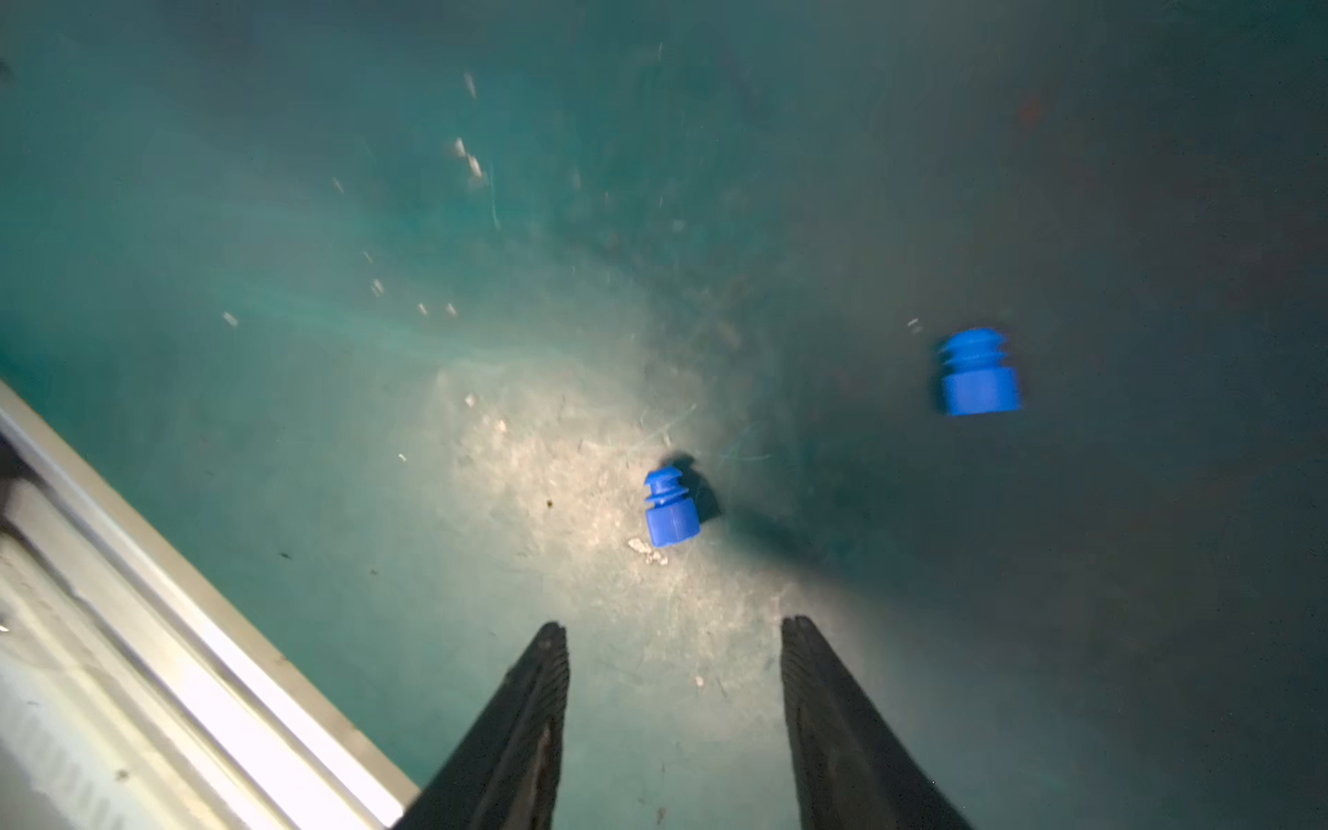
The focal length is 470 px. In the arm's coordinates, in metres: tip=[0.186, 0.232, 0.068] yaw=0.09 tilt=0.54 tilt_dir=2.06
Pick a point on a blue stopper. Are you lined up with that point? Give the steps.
Blue stopper: pixel (669, 506)
Where the gripper would land: (707, 562)
Error right in the picture ≈ -0.010 m
Error up in the picture ≈ 0.018 m
Picture right, in the arm's axes = (cos(yaw), sin(yaw)) = (cos(0.09), sin(0.09)) = (0.996, 0.090)
Picture up, in the arm's axes = (-sin(yaw), cos(yaw)) = (-0.090, 0.996)
Move = error right × picture right + error up × picture up = -0.010 × (0.996, 0.090) + 0.018 × (-0.090, 0.996) = (-0.012, 0.017) m
Goal = tip + move = (0.186, 0.232) + (-0.012, 0.017) = (0.174, 0.249) m
Distance to move = √((-0.012)² + 0.017²) = 0.021 m
Lined up (within 0.02 m)? 0.021 ≥ 0.02, so no
